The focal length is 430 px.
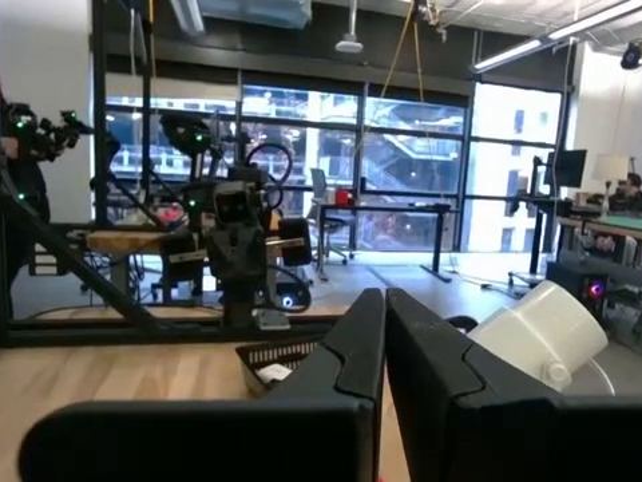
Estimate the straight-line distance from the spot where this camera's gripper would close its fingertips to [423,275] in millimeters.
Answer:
4338

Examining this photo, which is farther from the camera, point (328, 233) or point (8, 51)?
point (328, 233)

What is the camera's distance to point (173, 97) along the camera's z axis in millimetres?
4165

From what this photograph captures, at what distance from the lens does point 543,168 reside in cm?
389.0

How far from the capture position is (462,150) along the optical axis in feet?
15.591

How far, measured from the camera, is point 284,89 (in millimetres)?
4398

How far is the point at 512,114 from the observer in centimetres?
476.0

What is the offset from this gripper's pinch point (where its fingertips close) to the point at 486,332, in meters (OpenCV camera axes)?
(0.165, 0.084, 0.362)

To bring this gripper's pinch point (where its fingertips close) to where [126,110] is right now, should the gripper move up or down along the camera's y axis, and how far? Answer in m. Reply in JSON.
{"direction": "up", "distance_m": 1.051}

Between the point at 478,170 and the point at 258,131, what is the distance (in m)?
2.456

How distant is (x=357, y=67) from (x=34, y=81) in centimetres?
276.3

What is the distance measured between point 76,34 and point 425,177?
339.1 cm

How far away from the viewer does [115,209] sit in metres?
1.936

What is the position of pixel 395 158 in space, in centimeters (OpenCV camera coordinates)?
(81.4, -89.6, 468.2)

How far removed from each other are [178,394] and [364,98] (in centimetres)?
435.5

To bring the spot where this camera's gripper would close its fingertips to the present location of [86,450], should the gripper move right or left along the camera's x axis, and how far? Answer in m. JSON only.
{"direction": "left", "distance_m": 0.038}

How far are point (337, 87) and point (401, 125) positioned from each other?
79.0cm

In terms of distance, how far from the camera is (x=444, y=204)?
4.663 meters

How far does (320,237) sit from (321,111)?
1.305 m

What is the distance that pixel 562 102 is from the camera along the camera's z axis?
4.789 metres

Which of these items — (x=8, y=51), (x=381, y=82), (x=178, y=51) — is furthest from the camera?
(x=381, y=82)

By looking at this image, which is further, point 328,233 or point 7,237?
point 328,233

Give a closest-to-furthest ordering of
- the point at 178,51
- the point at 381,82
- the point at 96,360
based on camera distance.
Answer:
the point at 96,360 → the point at 178,51 → the point at 381,82

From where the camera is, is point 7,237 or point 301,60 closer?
point 7,237

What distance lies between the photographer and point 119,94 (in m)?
3.561

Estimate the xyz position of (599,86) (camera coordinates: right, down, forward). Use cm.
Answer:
(310.7, -172.2, 457.5)

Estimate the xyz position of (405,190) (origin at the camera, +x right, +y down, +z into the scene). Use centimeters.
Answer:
(94.3, -55.5, 474.8)
